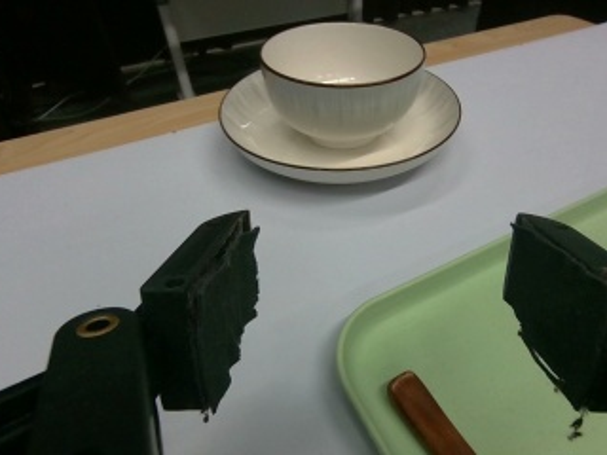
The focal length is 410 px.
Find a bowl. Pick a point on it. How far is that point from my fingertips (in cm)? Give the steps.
Where the fingertips would meet: pixel (380, 251), depth ≈ 11.2 cm
Bowl: pixel (342, 67), depth ≈ 32.3 cm
Forward = object depth - fingertip depth = 32.3 - 11.2 = 21.1 cm
Right of the fingertips ≈ -1.0 cm
Down from the fingertips ≈ -13.3 cm
Straight-line distance = √(forward² + right² + down²) = √(21.1² + (-1.0)² + (-13.3)²) = 25.0 cm
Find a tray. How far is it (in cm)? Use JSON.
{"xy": [433, 328], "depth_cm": 19.6}
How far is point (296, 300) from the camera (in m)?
0.22
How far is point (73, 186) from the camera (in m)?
0.29
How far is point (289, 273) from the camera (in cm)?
22.9
